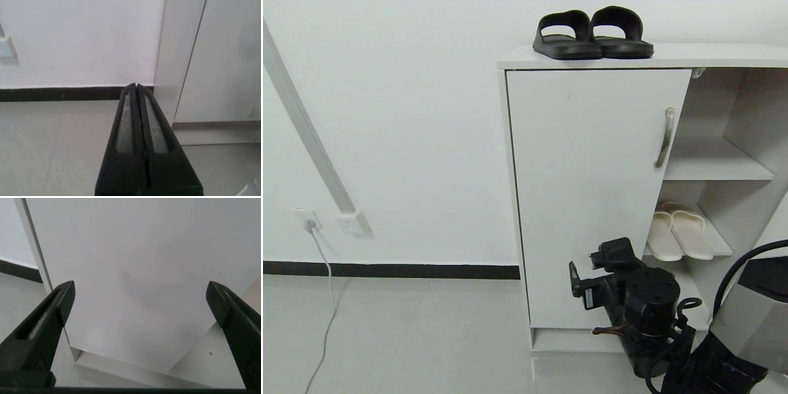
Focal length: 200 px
### checking depth order, the spot at pixel (118, 63) or the cabinet at pixel (232, 53) nearer the camera? Tell me briefly.
The cabinet at pixel (232, 53), I think.

### Which is farther from the spot the photo was taken from, the spot at pixel (222, 88) or the spot at pixel (83, 29)? Tell me briefly.
It's the spot at pixel (83, 29).

### Looking at this photo, would you say the spot at pixel (61, 118) is nearer to the camera than the spot at pixel (37, 17)? (yes/no)
No

### Quick check: how far is the cabinet at pixel (232, 53) from the spot at pixel (61, 118)? Tell me briefly.
Around 50.8 centimetres.

